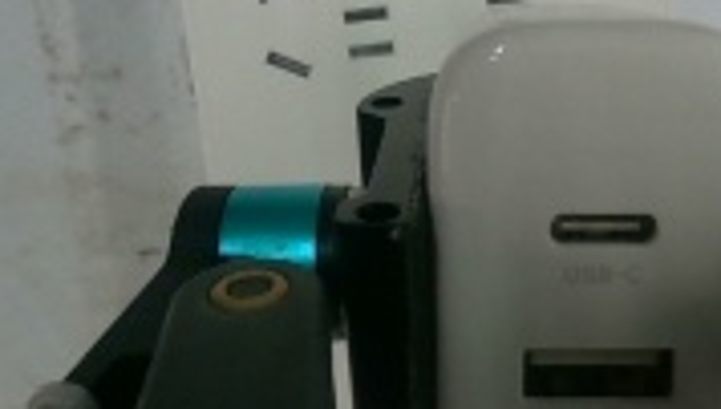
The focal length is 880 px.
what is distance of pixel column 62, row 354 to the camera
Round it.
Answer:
0.18m.
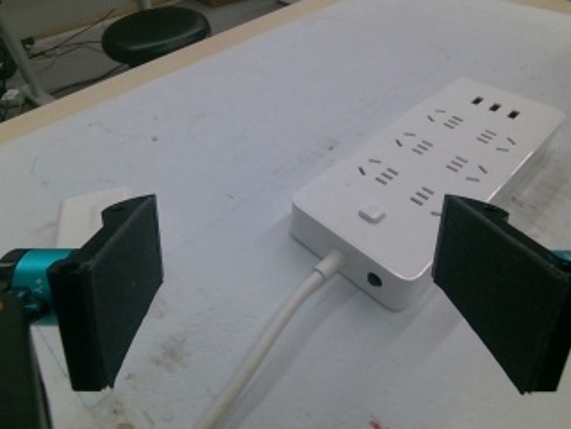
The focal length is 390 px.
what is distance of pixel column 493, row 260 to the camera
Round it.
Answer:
0.08m.
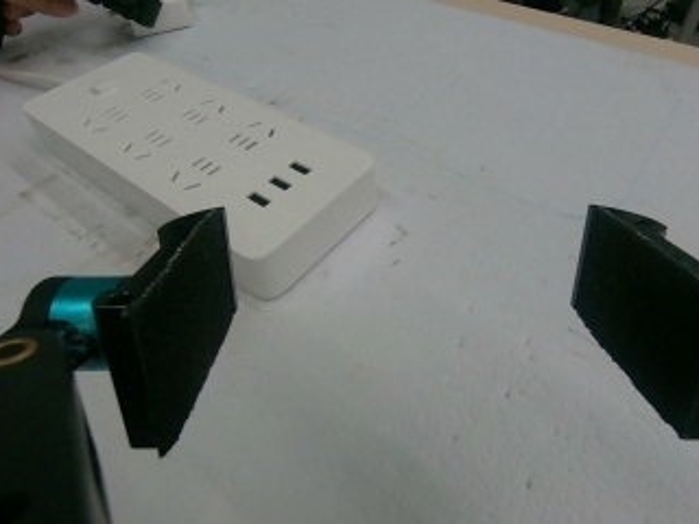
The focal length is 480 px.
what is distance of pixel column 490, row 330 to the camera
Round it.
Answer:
0.20m.
